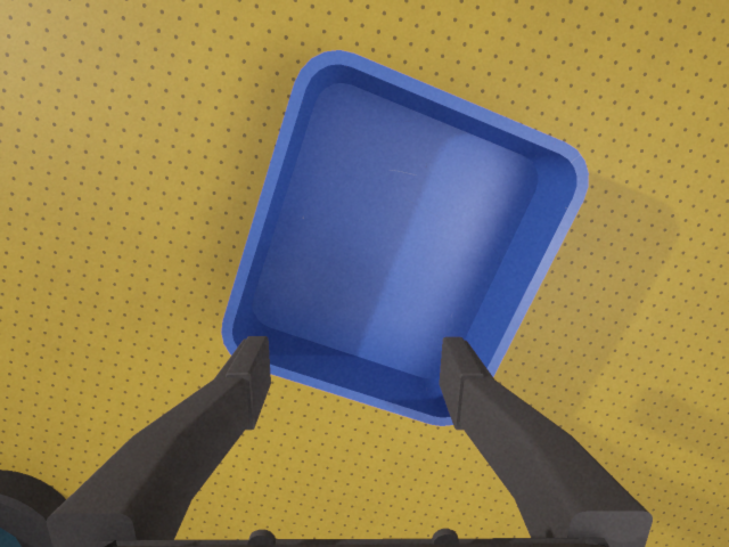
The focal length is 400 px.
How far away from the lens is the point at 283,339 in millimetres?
225

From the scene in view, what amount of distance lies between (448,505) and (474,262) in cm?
17.4

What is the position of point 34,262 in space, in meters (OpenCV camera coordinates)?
(-0.185, -0.006, 0.222)

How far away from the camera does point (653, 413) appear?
0.845 feet

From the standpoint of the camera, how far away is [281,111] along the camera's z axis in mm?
204

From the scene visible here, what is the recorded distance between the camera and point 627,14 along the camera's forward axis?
0.20 metres

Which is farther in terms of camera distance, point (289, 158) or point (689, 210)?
point (689, 210)

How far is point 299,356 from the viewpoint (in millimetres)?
214

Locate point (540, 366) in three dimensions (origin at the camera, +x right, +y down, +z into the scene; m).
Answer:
(0.110, 0.058, 0.247)

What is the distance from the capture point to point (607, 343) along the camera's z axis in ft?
0.80

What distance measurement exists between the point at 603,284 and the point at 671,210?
5.4 centimetres

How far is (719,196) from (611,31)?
0.11 metres

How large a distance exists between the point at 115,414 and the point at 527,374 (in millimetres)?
260

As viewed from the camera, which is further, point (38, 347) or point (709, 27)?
point (38, 347)

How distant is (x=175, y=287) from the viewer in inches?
8.97

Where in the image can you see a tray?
(396, 235)

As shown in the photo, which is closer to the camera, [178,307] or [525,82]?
[525,82]

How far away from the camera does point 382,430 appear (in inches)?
10.10
